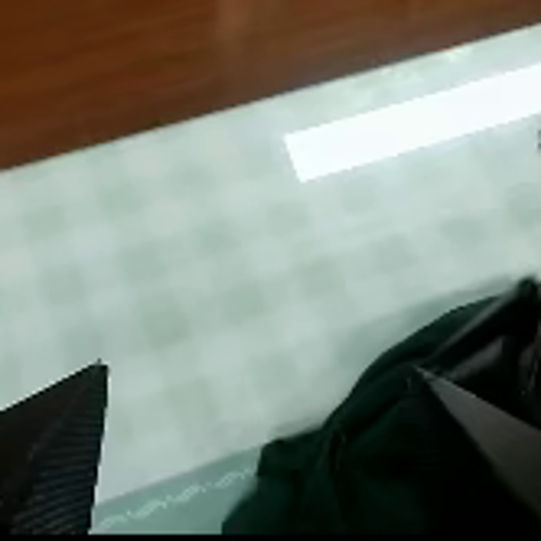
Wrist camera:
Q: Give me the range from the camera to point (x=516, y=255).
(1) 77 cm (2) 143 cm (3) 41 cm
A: (1) 77 cm
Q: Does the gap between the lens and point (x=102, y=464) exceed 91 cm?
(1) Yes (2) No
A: (2) No
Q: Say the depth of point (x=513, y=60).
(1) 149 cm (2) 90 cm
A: (2) 90 cm
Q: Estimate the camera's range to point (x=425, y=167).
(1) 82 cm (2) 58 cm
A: (1) 82 cm
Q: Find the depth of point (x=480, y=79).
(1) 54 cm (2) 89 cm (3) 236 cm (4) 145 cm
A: (2) 89 cm
